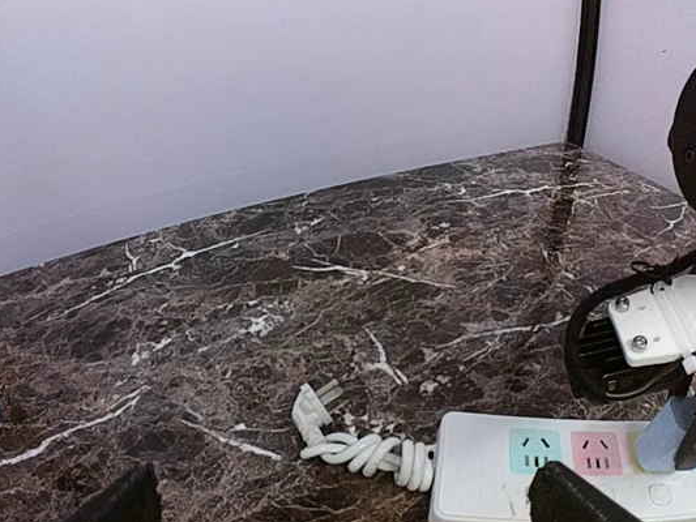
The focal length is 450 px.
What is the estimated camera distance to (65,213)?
0.514 m

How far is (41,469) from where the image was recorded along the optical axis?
10.15 inches

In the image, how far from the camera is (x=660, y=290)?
0.167m

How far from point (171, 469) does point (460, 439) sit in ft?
0.640

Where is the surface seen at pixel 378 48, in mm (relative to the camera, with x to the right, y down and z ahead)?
(44, -308, 602)

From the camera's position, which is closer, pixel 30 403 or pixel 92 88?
pixel 30 403

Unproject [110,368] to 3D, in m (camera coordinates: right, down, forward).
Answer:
(-0.210, 0.095, 0.351)

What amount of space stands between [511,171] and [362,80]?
0.278m

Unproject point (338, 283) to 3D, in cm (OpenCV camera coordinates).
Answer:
(-0.9, 2.3, 44.7)

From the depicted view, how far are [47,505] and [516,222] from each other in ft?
1.865

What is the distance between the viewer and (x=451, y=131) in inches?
28.78

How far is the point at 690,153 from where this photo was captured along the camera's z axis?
4.71 inches

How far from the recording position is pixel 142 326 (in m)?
0.397

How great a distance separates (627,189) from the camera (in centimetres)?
62.9

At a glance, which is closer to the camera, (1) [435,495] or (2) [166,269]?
(1) [435,495]

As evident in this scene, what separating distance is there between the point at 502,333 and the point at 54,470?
38.5 centimetres

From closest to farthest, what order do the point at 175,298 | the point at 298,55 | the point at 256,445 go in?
the point at 256,445, the point at 175,298, the point at 298,55

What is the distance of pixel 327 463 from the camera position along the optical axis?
27.8cm

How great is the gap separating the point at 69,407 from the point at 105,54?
0.400 metres

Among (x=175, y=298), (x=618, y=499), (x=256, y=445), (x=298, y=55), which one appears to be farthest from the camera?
(x=298, y=55)

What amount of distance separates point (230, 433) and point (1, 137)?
46.1 cm

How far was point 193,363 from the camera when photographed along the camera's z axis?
357 mm

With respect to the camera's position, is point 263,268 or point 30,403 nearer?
point 30,403
